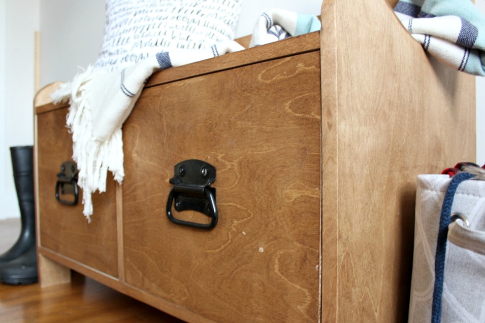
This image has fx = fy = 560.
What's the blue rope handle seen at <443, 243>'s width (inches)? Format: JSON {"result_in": 0.5}
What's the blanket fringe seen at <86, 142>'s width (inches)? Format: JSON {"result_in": 4.3}
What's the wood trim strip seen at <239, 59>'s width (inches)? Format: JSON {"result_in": 0.8}
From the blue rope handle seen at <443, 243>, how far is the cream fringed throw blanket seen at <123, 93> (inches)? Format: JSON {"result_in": 25.7}
